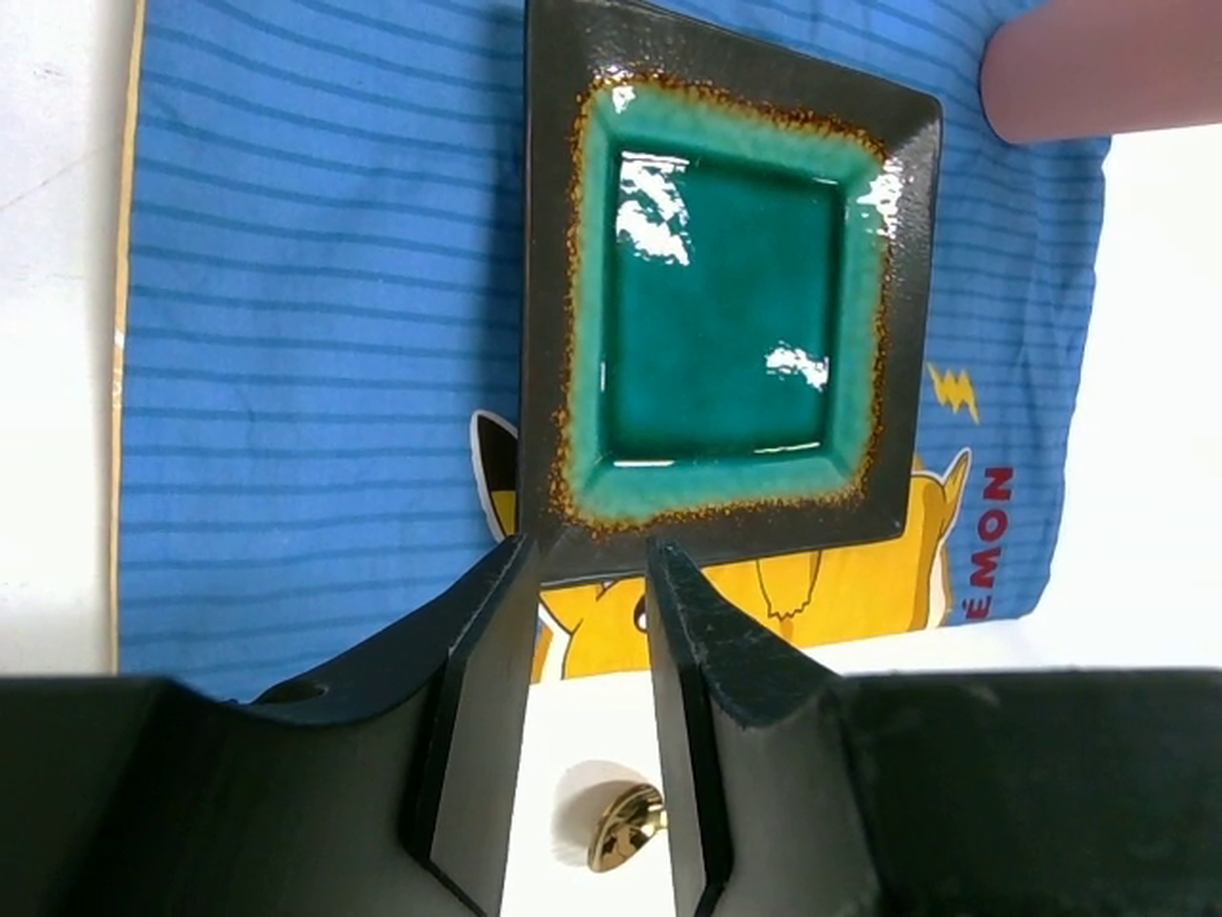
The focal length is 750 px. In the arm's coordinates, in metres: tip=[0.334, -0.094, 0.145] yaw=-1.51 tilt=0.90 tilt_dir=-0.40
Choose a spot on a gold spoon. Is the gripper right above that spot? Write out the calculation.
Gold spoon: at (621, 833)
Going straight down, the gripper lands at: (419, 481)
Gap right in the picture ≈ 0.080 m
Gap up in the picture ≈ -0.158 m
Picture right, in the arm's axes = (cos(yaw), sin(yaw)) = (cos(-1.51), sin(-1.51)) = (0.061, -0.998)
Picture up, in the arm's axes = (-sin(yaw), cos(yaw)) = (0.998, 0.061)
Move = gap right · picture right + gap up · picture up = 0.080 · (0.061, -0.998) + (-0.158) · (0.998, 0.061) = (-0.153, -0.089) m
New position = tip + move = (0.334, -0.094) + (-0.153, -0.089) = (0.181, -0.183) m
Length of the move = √((-0.153)² + (-0.089)²) = 0.177 m
Lined up (within 0.02 m)? 0.177 ≥ 0.02, so no
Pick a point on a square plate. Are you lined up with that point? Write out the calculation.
Square plate: at (554, 287)
Going straight down, the gripper lands at: (419, 481)
Gap right in the picture ≈ 0.046 m
Gap up in the picture ≈ 0.067 m
Picture right, in the arm's axes = (cos(yaw), sin(yaw)) = (cos(-1.51), sin(-1.51)) = (0.061, -0.998)
Picture up, in the arm's axes = (-sin(yaw), cos(yaw)) = (0.998, 0.061)
Move = gap right · picture right + gap up · picture up = 0.046 · (0.061, -0.998) + 0.067 · (0.998, 0.061) = (0.070, -0.042) m
New position = tip + move = (0.334, -0.094) + (0.070, -0.042) = (0.404, -0.136) m
Length of the move = √(0.070² + (-0.042)²) = 0.082 m
Lined up (within 0.02 m)? 0.082 ≥ 0.02, so no
